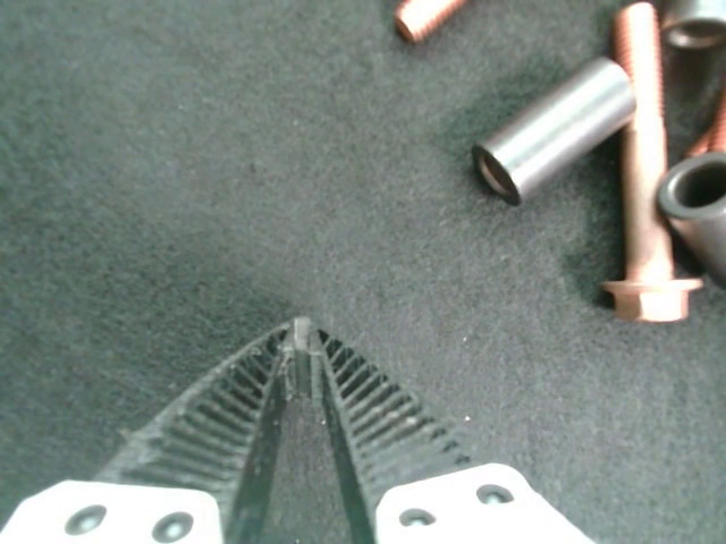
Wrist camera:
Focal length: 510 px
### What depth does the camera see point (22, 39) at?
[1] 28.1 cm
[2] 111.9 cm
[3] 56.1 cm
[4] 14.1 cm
[4]

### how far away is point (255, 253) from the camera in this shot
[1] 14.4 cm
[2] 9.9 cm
[1]

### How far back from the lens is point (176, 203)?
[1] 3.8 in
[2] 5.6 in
[2]

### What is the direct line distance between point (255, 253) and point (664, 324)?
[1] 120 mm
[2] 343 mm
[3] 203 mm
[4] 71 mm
[1]

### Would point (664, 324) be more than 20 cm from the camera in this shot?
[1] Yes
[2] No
[2]

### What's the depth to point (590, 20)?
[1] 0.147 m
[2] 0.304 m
[1]

